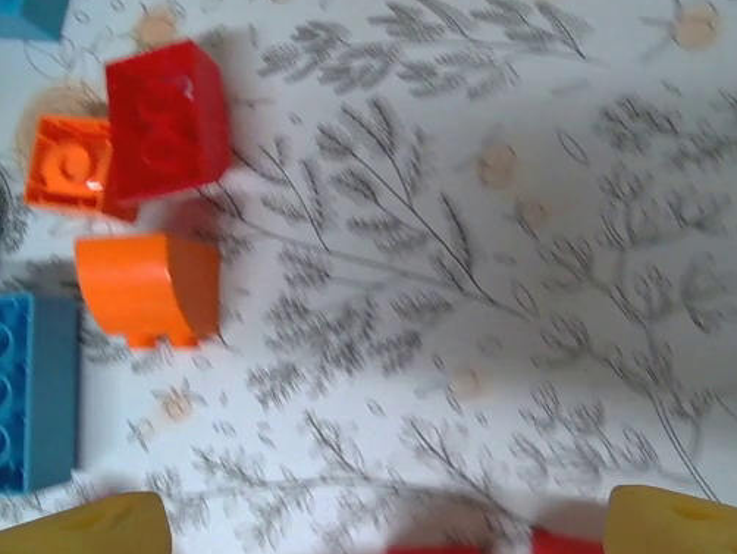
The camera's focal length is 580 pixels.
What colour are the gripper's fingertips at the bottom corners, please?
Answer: The gripper's fingertips are yellow.
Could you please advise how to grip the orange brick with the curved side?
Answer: Gently, by its flat opposite sides.
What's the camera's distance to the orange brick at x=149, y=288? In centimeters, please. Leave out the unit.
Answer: 16.8
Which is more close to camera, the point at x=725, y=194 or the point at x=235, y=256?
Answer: point at x=725, y=194
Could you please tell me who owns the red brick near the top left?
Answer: I'm sorry, but I can't tell from the photo who owns it.
